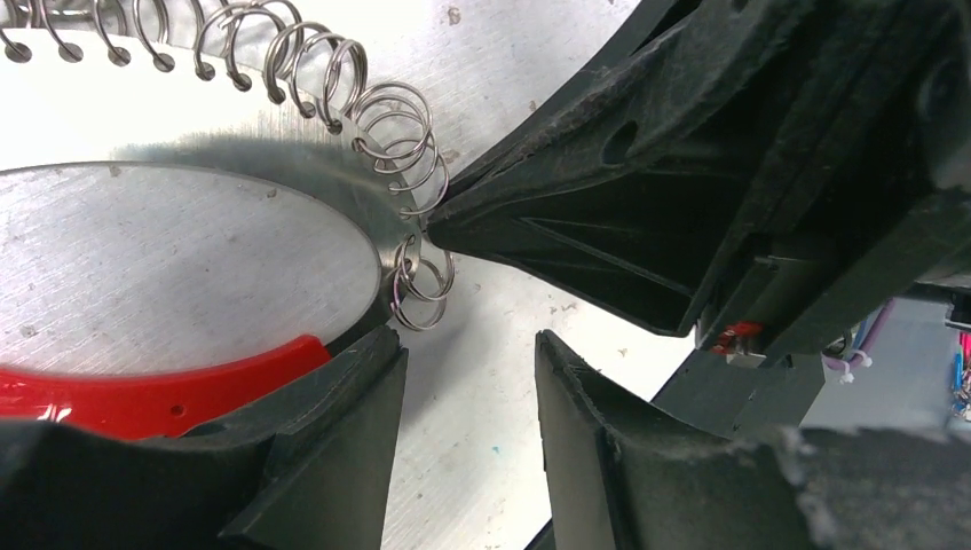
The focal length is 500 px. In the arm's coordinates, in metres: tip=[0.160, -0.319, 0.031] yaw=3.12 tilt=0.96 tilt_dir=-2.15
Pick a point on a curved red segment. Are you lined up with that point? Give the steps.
Curved red segment: at (129, 407)
Spot straight below the gripper: (429, 325)
Offset right in the picture ≈ -0.084 m
Offset up in the picture ≈ -0.010 m
Picture right, in the arm's axes = (cos(yaw), sin(yaw)) = (cos(3.12), sin(3.12)) = (-1.000, 0.022)
Picture up, in the arm's axes = (-sin(yaw), cos(yaw)) = (-0.022, -1.000)
Move = offset right × picture right + offset up × picture up = -0.084 × (-1.000, 0.022) + (-0.010) × (-0.022, -1.000) = (0.084, 0.008) m
Goal = tip + move = (0.160, -0.319) + (0.084, 0.008) = (0.244, -0.311) m
Length of the move = √(0.084² + 0.008²) = 0.084 m
Lined up (within 0.02 m)? 0.084 ≥ 0.02, so no
